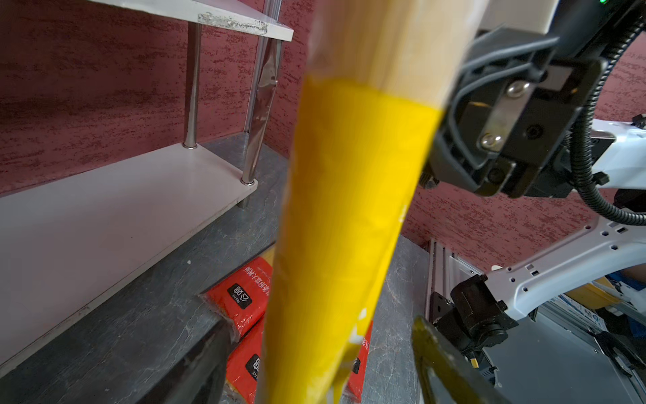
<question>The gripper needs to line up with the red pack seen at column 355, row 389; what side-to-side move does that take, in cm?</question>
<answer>Right by 5.1 cm.</answer>
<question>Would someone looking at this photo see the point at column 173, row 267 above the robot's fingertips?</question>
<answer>Yes.</answer>
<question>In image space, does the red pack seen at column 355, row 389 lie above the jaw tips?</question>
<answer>No.</answer>
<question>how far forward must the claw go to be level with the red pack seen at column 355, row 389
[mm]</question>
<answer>Approximately 112 mm.</answer>
